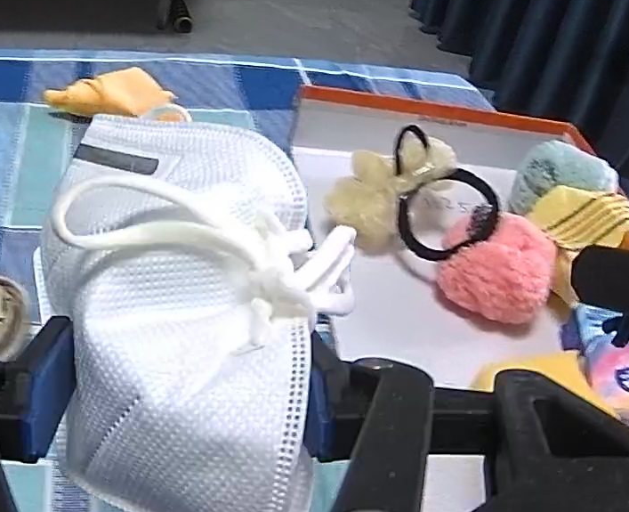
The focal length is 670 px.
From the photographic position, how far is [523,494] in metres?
0.070

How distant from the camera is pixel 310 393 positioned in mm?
118

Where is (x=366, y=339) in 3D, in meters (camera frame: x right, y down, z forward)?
(0.027, 0.043, 0.339)

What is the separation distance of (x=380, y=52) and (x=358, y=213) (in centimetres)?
122.9

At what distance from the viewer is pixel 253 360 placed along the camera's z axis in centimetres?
12.1

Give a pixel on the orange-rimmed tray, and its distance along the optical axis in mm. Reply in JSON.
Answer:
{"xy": [439, 109], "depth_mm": 454}

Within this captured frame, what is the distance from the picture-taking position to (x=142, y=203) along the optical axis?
5.24 inches

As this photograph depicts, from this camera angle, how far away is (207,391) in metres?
0.117

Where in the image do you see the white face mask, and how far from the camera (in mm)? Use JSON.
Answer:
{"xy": [181, 287], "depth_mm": 128}

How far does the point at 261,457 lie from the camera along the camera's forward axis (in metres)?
0.114

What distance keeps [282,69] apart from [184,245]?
1.415 feet

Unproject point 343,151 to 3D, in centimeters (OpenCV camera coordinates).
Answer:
(2.1, -7.1, 45.7)

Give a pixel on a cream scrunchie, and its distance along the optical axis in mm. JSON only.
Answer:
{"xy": [385, 180], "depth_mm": 379}

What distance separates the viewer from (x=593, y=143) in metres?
1.219

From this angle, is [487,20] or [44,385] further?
[487,20]

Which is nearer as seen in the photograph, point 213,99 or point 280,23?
point 213,99

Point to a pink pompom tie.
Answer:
[496, 269]

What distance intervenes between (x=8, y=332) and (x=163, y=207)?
18.2 centimetres

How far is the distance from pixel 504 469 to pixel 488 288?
0.273 m

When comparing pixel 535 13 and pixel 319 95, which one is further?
pixel 535 13

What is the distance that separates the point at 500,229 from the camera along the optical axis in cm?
35.9
